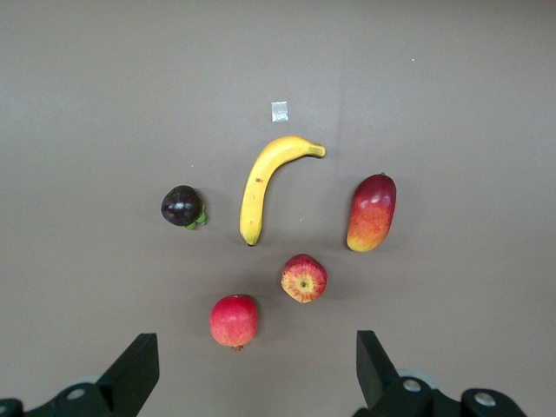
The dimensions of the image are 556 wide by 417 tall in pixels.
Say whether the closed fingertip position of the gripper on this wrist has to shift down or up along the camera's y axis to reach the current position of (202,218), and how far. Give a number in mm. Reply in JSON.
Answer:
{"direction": "up", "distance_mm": 52}

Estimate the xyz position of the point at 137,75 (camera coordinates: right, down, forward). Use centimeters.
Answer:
(-22.4, -21.4, 52.3)

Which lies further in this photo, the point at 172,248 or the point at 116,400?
the point at 172,248

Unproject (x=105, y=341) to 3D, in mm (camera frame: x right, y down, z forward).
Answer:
(-313, 232, 596)

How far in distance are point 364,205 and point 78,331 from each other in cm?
54.2

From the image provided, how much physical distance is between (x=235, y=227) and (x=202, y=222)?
0.175 feet

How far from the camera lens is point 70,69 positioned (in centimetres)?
52.6

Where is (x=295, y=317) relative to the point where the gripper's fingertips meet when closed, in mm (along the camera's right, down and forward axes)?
(36, 117, 408)

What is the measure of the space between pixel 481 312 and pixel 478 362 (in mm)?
92

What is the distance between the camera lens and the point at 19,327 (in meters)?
0.600

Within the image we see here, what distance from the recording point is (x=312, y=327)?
1.883 ft

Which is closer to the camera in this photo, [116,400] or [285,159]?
[116,400]

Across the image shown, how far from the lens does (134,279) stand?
22.65 inches

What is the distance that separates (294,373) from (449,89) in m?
0.529

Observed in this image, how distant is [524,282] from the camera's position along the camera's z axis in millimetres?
545

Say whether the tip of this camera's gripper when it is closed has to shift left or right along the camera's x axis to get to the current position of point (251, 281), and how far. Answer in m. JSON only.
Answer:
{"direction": "left", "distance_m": 0.039}

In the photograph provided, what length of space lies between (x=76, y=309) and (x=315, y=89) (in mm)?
554

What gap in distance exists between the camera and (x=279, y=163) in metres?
0.504

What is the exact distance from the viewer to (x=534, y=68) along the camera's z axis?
0.497 meters

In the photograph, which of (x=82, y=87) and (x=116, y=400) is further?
(x=82, y=87)

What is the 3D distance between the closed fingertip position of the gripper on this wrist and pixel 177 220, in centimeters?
37.2

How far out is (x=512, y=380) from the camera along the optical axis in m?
0.572

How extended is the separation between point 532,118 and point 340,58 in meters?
0.306

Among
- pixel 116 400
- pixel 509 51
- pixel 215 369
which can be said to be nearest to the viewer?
pixel 116 400

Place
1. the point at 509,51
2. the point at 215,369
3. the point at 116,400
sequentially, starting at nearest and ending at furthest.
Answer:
the point at 116,400 < the point at 509,51 < the point at 215,369

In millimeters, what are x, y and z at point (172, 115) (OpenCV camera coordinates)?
(-171, -152, 530)

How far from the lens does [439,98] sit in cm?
50.9
